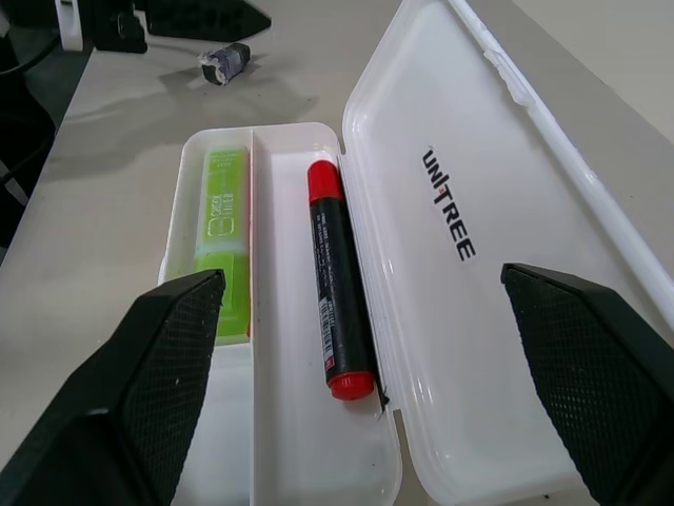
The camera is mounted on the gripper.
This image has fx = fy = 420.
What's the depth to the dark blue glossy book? This image doesn't seem to have a dark blue glossy book in it.
Need the closer of the red marker and the point at (62, 175) to the camera. the red marker
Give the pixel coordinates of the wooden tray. I can't answer that: there isn't a wooden tray in the photo.
